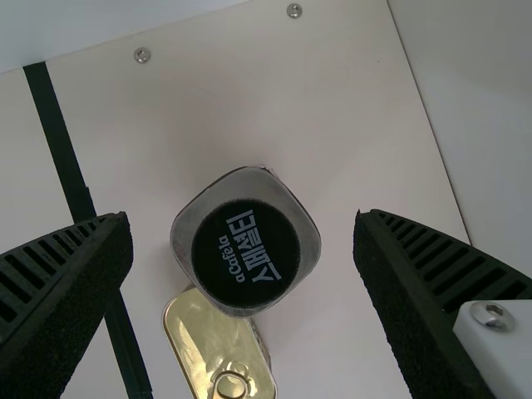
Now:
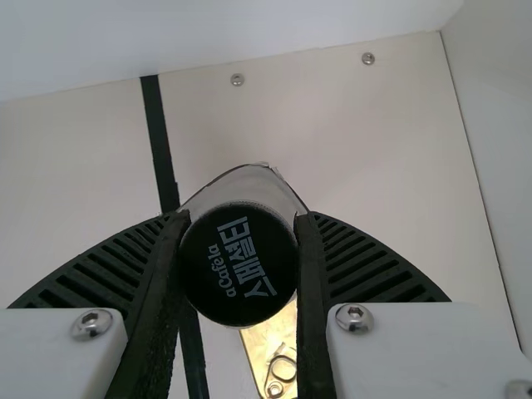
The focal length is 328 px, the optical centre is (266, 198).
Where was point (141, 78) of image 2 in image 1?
[25, 68]
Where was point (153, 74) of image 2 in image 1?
[39, 61]
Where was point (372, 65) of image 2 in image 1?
[300, 18]
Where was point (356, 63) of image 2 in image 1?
[280, 18]
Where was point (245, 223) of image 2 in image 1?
moved
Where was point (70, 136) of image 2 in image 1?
out of view
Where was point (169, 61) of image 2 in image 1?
[50, 42]
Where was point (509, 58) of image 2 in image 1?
out of view
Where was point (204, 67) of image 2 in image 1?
[100, 46]
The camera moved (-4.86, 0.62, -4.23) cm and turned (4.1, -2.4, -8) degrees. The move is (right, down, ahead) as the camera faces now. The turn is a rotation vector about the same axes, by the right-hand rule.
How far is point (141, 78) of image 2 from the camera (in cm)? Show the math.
Same point in image 1: (25, 68)
Lens distortion: small
With the camera's turn undone = (25, 68) rotated by (-4.1, 2.4, 8) degrees = (69, 68)
Disparity in x = 69 − 141 = -72 px
Pixels from centre = 69 − 266 = -197 px
Depth = (focal length × move right − pixels from centre × move ahead) / disparity = (328 × (-4.86) − (-197) × (-4.23)) / (-72) = (-1594.08 − 833.31) / (-72) = -2427.39 / (-72) = 33.7 cm
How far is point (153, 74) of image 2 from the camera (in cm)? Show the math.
Same point in image 1: (39, 61)
Lens distortion: small
With the camera's turn undone = (39, 61) rotated by (-4.1, 2.4, 8) degrees = (83, 64)
Disparity in x = 83 − 153 = -70 px
Pixels from centre = 83 − 266 = -183 px
Depth = (focal length × move right − pixels from centre × move ahead) / disparity = (328 × (-4.86) − (-183) × (-4.23)) / (-70) = (-1594.08 − 774.09) / (-70) = -2368.17 / (-70) = 33.8 cm
